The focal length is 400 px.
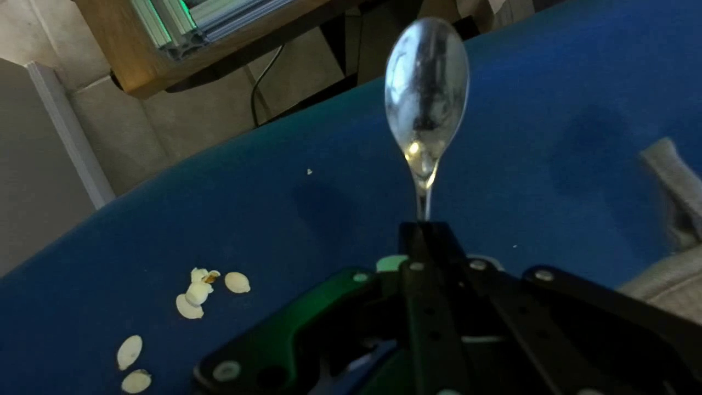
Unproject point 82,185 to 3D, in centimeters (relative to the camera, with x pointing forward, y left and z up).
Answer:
(101.1, 68.1, 3.8)

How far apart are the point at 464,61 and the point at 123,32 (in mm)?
307

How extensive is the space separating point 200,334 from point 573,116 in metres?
0.29

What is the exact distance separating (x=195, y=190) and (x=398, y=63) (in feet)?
0.55

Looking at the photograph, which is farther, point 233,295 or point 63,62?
point 63,62

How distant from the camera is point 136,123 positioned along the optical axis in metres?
1.09

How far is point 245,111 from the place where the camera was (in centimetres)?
110.3

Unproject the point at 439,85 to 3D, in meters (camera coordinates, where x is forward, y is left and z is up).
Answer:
(0.162, -0.034, 0.046)

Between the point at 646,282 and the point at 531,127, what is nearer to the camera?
the point at 646,282

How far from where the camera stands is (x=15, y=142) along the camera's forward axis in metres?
0.85

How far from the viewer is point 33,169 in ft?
2.85

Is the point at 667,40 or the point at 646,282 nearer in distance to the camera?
the point at 646,282

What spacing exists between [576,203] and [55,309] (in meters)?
0.36

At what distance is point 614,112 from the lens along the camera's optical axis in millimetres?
274

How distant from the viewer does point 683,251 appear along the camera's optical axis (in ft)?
0.50

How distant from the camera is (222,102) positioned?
1.10 meters

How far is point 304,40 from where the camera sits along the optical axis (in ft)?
3.59

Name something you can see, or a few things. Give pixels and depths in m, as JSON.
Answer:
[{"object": "spoon", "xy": [426, 88], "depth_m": 0.162}]
